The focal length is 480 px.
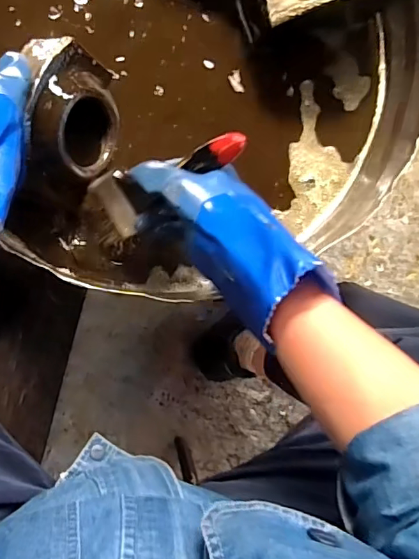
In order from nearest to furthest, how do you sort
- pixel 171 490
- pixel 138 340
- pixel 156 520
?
pixel 156 520 → pixel 171 490 → pixel 138 340

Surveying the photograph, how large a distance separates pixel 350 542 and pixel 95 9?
1.736ft

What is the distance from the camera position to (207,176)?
0.437 m

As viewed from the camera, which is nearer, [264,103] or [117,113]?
[117,113]

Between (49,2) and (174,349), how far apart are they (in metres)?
0.579

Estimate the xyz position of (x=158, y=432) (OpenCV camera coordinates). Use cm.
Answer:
(-10.0, 26.9, 87.4)

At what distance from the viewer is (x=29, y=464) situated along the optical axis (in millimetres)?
444

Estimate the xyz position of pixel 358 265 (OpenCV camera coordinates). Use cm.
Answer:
(26.2, -3.2, 95.8)

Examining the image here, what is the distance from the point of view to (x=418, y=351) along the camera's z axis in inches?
18.67

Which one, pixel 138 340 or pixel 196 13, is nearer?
pixel 196 13

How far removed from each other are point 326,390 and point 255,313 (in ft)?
0.237

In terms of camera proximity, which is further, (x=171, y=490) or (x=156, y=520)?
(x=171, y=490)

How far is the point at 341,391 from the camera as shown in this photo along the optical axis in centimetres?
36.1

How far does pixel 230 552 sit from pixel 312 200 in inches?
17.28

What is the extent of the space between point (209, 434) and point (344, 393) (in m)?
0.587

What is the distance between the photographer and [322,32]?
599 mm

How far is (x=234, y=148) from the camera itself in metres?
0.422

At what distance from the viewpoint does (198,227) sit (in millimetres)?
410

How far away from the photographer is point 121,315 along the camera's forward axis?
827 millimetres

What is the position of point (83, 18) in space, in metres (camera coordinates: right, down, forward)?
(-0.140, -0.291, 0.496)

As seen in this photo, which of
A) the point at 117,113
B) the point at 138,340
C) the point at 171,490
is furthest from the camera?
the point at 138,340

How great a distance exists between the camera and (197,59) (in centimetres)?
54.0

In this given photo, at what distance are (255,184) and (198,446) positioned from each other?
52.8cm
